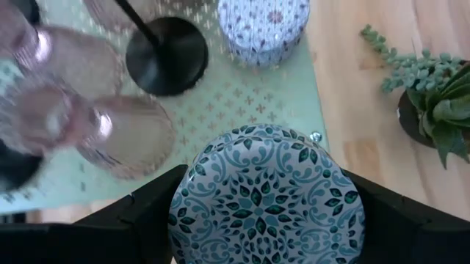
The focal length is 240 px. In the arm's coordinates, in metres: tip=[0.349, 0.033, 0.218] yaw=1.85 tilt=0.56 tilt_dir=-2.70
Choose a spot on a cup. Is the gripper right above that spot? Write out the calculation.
Cup: pixel (264, 198)
Where the gripper would land: (258, 175)
Offset right in the image ~ 0.002 m
Offset up in the image ~ -0.008 m
Image right, in the arm's axes = (cos(yaw), sin(yaw)) = (cos(1.85), sin(1.85)) = (-0.276, 0.961)
Image up, in the arm's axes = (-sin(yaw), cos(yaw)) = (-0.961, -0.276)
Move = offset right * image right + offset up * image up = 0.002 * (-0.276, 0.961) + (-0.008) * (-0.961, -0.276) = (0.007, 0.004) m
Goal = tip + move = (0.349, 0.033) + (0.007, 0.004) = (0.356, 0.037) m
Length of the move = sqrt(0.007**2 + 0.004**2) = 0.008 m
Lined up (within 0.02 m)? 0.008 < 0.02, so yes
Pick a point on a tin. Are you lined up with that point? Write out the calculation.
Tin: pixel (263, 26)
Where the gripper would land: (258, 175)
Offset right in the image ~ 0.004 m
Offset up in the image ~ 0.098 m
Image right, in the arm's axes = (cos(yaw), sin(yaw)) = (cos(1.85), sin(1.85)) = (-0.276, 0.961)
Image up, in the arm's axes = (-sin(yaw), cos(yaw)) = (-0.961, -0.276)
Move = offset right * image right + offset up * image up = 0.004 * (-0.276, 0.961) + 0.098 * (-0.961, -0.276) = (-0.095, -0.023) m
Goal = tip + move = (0.349, 0.033) + (-0.095, -0.023) = (0.254, 0.010) m
Length of the move = sqrt((-0.095)**2 + (-0.023)**2) = 0.098 m
Lined up (within 0.02 m)? 0.098 >= 0.02, so no
